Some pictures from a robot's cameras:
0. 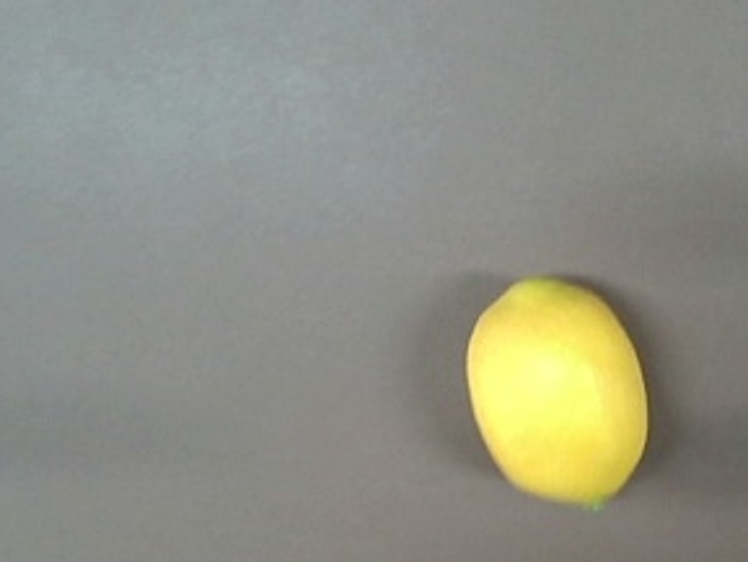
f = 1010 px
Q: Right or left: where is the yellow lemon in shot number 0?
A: right
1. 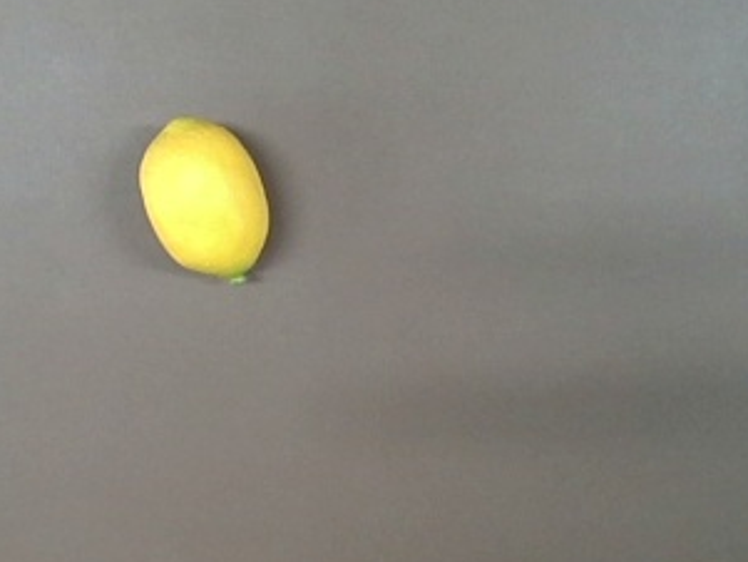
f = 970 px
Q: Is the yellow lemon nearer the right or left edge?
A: left
